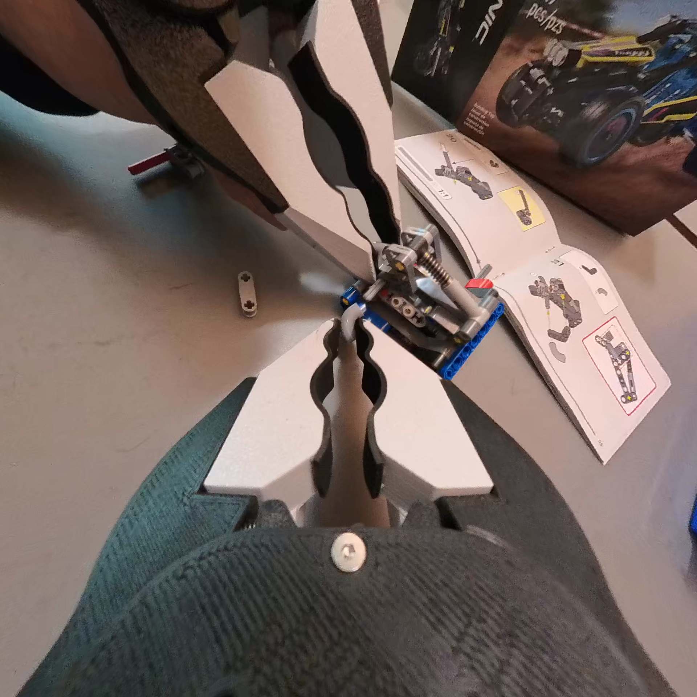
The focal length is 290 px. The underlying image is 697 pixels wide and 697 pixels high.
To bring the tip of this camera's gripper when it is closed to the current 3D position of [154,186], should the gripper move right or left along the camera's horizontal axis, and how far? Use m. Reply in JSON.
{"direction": "left", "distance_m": 0.110}

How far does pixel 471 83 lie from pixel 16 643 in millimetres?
386

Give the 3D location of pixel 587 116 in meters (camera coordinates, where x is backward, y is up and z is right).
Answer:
(-0.210, 0.167, 0.172)

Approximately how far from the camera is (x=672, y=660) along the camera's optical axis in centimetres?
15.3

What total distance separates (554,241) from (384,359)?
0.223m

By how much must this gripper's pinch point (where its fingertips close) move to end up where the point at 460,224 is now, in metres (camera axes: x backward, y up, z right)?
(-0.052, 0.072, 0.078)

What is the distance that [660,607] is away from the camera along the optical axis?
6.32 inches

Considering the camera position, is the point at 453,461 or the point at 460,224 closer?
the point at 453,461

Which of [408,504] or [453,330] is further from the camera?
[453,330]

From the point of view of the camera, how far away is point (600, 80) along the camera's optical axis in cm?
19.4

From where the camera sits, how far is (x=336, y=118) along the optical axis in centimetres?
12.0

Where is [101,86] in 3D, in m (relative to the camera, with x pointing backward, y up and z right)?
(-0.101, 0.090, -0.085)

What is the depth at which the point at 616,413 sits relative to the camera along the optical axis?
19.6 cm

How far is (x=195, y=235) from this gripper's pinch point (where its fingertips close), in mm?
99

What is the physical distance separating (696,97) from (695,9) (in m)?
0.047

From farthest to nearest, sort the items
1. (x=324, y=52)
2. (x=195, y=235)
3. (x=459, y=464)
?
(x=195, y=235) > (x=324, y=52) > (x=459, y=464)

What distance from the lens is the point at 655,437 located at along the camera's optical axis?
199mm

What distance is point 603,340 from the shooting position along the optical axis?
0.209 metres

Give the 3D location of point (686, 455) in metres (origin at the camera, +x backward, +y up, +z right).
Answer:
(-0.201, -0.074, 0.233)

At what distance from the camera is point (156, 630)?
0.041 meters

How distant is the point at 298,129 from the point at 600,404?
23.5 centimetres

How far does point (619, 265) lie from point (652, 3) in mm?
163

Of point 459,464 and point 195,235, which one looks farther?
point 195,235

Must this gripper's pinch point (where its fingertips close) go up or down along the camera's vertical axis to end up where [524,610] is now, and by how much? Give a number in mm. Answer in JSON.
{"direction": "down", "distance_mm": 53}

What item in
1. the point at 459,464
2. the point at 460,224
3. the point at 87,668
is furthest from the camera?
the point at 460,224

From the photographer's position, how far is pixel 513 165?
261 millimetres
